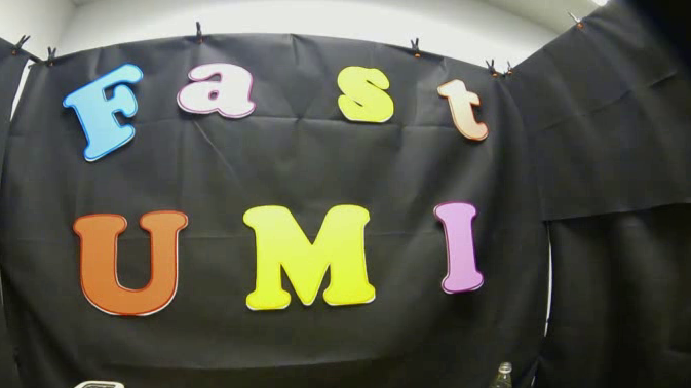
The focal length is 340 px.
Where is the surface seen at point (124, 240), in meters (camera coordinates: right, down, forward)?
(-0.517, 0.107, 0.639)

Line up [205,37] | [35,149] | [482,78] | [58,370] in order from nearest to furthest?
1. [58,370]
2. [35,149]
3. [205,37]
4. [482,78]

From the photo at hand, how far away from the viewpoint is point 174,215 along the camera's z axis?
0.69 m

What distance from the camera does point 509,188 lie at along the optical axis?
1.01 metres

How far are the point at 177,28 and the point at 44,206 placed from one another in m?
0.79

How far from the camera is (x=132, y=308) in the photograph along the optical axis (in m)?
0.59

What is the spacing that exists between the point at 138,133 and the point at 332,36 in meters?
0.74

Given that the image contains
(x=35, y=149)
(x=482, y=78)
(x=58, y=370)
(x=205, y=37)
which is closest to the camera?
(x=58, y=370)

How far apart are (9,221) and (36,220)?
85mm

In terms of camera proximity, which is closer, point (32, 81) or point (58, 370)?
point (58, 370)

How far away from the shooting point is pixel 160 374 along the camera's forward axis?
55.2 cm

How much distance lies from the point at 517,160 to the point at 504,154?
60 mm

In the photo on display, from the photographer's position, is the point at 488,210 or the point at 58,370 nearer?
the point at 58,370

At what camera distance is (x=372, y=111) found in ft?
3.14

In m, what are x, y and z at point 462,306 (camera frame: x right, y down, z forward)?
(0.353, 0.334, 0.849)

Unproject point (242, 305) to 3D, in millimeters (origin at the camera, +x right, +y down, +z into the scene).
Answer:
(-229, 287, 677)

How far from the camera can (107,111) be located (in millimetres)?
711

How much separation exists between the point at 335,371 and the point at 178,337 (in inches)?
15.53

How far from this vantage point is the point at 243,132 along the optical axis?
80.7cm

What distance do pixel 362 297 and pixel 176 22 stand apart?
3.858 ft

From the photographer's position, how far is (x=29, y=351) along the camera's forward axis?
1.434ft

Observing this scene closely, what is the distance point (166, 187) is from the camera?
2.341ft

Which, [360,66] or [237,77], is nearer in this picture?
[237,77]
